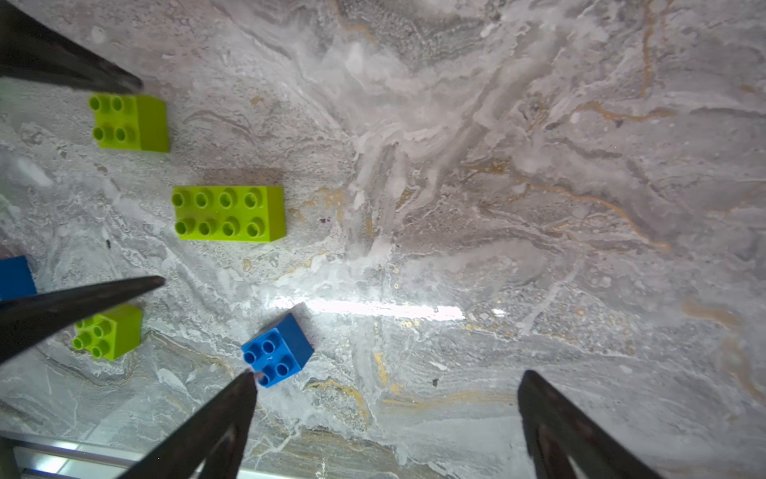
As the camera sees it, on which side, left or right, is the small blue brick @ (x=277, y=353) free to be touched without a sideways swipe also catching the small green brick @ (x=107, y=333)? right
Assuming grippers parked at each side edge of the image and the closer one picks things up, will the left gripper pick up the small green brick @ (x=107, y=333)? yes
If the photo is rotated 90 degrees clockwise, which ends up farther right: the long lime green brick @ (x=219, y=213) or the small blue brick @ (x=277, y=353)? the long lime green brick
In OpenGL-style texture coordinates with v = 0 at the bottom of the image, which has the greater v, the long lime green brick @ (x=219, y=213) or the small blue brick @ (x=277, y=353)? the long lime green brick
